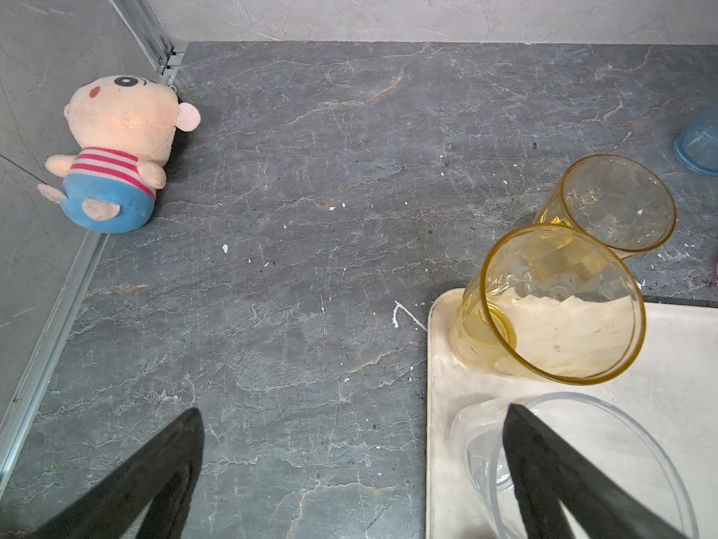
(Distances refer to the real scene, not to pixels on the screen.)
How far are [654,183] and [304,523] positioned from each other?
385 millimetres

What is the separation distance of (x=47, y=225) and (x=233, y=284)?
260mm

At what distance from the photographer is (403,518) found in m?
0.26

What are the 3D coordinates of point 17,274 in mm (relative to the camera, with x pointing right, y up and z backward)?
(-394, -5, -342)

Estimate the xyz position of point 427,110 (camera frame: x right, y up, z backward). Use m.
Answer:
(0.090, 0.196, -0.391)

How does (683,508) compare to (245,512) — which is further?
(245,512)

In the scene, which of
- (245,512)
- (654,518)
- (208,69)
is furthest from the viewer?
(208,69)

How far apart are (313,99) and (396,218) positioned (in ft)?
0.68

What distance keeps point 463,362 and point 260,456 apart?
0.20m

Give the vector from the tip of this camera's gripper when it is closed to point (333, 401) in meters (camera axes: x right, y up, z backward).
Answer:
(-0.022, -0.068, -0.191)

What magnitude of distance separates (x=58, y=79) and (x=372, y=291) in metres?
0.46

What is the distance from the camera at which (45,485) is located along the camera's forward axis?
0.28 metres

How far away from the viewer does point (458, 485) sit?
0.849 ft

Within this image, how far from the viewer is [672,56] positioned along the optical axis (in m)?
0.40

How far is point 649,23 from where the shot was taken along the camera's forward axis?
1.341ft

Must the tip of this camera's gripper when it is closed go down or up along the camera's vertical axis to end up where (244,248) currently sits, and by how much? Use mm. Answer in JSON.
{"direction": "up", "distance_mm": 70}

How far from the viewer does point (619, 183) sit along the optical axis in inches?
10.17

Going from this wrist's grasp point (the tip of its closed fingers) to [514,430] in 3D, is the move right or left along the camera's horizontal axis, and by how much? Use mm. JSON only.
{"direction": "right", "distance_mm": 48}

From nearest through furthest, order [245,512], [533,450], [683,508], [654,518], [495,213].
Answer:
[654,518], [533,450], [683,508], [245,512], [495,213]

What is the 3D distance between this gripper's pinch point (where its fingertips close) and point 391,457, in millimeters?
206

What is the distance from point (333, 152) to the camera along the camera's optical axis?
37.7 cm

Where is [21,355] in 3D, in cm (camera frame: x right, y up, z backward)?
(-39.9, -9.4, -35.5)

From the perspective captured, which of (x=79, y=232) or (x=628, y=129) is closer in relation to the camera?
(x=628, y=129)

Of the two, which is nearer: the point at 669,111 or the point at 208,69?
the point at 669,111

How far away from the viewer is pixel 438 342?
29.5 centimetres

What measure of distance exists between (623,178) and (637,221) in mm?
35

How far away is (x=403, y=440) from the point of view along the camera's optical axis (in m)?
0.27
